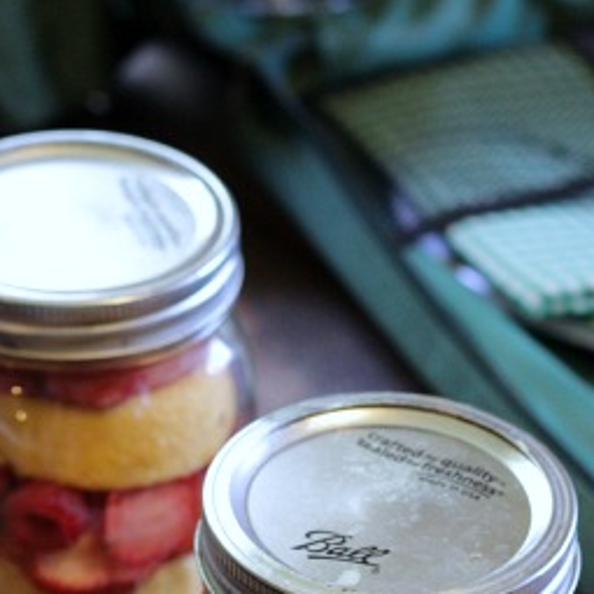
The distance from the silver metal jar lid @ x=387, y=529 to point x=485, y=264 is 32.3cm.
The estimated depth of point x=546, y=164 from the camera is 114.0cm.
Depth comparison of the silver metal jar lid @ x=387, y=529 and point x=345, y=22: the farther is point x=345, y=22.
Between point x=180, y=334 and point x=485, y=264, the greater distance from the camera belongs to point x=485, y=264.
